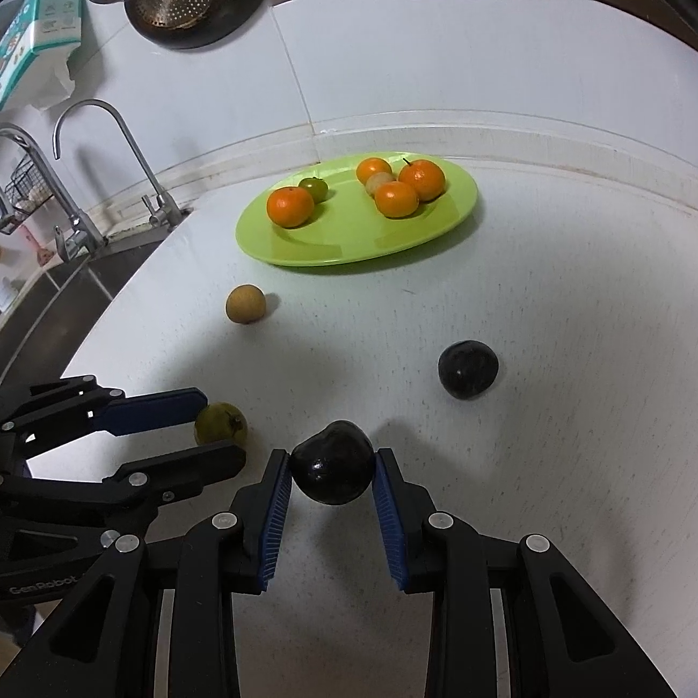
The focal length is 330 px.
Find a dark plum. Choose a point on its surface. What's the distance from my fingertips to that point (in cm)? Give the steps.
Where the fingertips would meet: pixel (333, 461), depth ≈ 12.9 cm
Dark plum: pixel (333, 463), depth ≈ 10.6 cm
Forward = object depth - fingertip depth = 10.6 - 12.9 = -2.3 cm
Right of the fingertips ≈ 0.0 cm
Down from the fingertips ≈ -0.6 cm
Straight-line distance = √(forward² + right² + down²) = √((-2.3)² + 0.0² + (-0.6)²) = 2.4 cm
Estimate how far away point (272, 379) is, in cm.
18.8
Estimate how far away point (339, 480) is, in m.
0.105
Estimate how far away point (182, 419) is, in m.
0.157
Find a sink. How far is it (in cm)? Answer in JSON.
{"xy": [58, 301], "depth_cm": 48.2}
